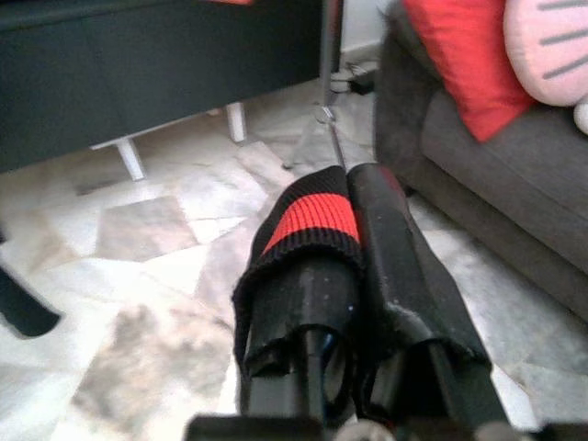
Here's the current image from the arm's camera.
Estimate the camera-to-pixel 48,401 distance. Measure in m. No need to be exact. 0.76 metres
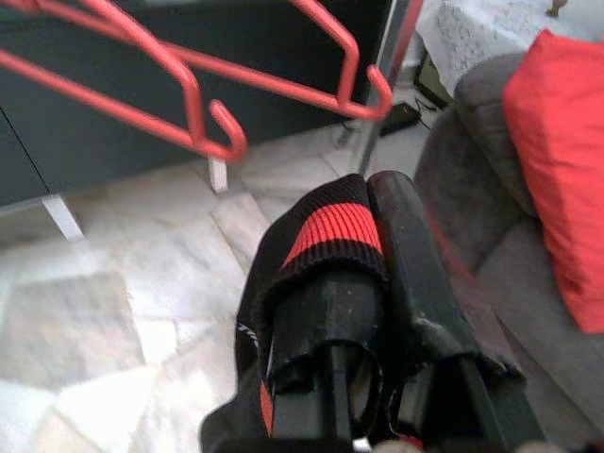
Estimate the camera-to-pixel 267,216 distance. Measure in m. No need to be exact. 1.05 metres
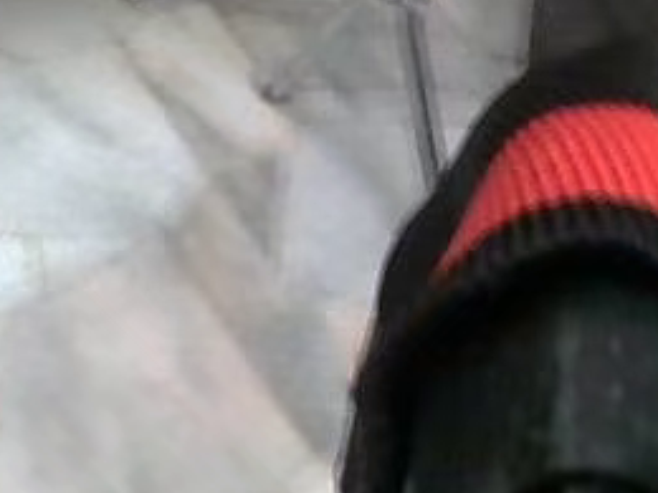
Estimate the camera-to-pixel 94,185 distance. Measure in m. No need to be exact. 1.11 metres
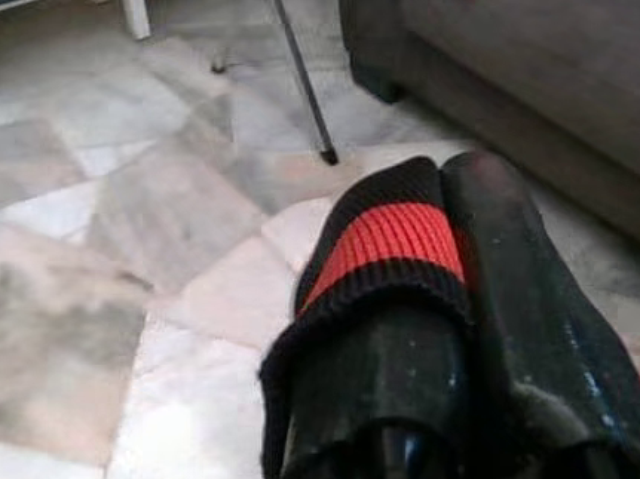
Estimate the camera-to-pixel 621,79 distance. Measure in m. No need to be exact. 0.78 metres
